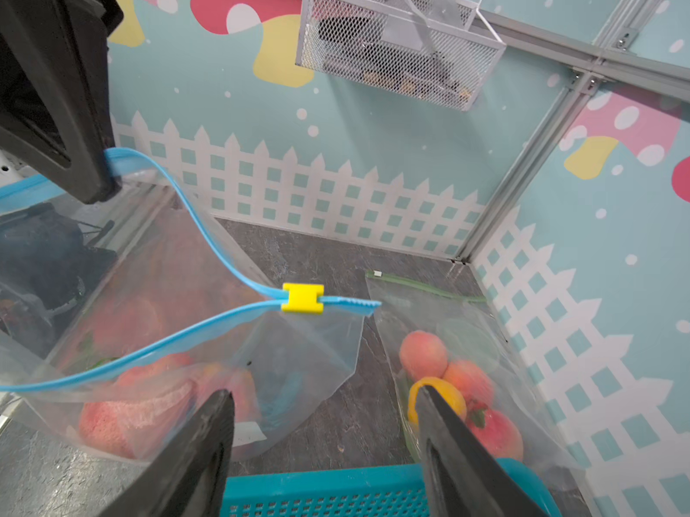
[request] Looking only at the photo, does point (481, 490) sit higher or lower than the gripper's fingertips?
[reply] In the photo, point (481, 490) appears lower than the gripper's fingertips.
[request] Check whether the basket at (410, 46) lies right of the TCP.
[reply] yes
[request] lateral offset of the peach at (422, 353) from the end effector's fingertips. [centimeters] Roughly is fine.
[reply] Approximately 15 cm to the right.
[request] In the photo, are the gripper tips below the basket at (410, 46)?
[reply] Yes.
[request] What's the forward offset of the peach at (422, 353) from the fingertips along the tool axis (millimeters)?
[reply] The peach at (422, 353) is 262 mm ahead.
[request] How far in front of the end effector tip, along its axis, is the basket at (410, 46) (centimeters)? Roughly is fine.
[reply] 36 cm more.
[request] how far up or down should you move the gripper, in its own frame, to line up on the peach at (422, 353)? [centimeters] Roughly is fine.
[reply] The TCP, moving up or down in the end effector's frame to center on the peach at (422, 353), needs to go 24 cm down.
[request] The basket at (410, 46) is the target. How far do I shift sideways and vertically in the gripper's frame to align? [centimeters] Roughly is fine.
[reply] The gripper should go 11 cm to the right and 14 cm up.
